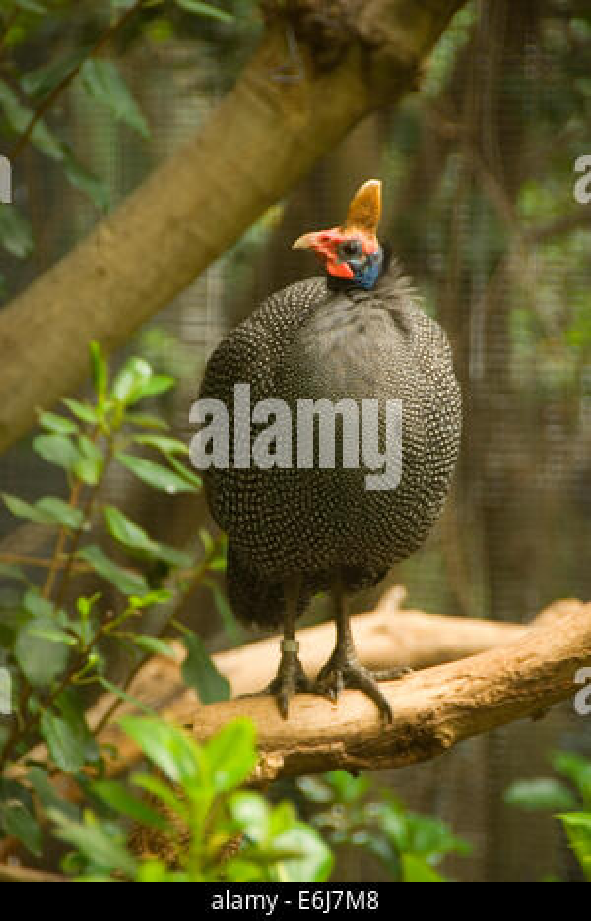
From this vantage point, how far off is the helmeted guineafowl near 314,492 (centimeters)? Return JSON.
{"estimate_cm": 127}
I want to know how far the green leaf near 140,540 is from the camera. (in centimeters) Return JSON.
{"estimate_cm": 147}
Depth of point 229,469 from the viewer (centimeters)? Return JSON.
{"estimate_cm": 132}
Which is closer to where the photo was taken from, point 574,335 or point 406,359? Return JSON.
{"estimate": "point 406,359"}
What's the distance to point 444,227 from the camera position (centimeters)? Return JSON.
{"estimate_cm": 167}
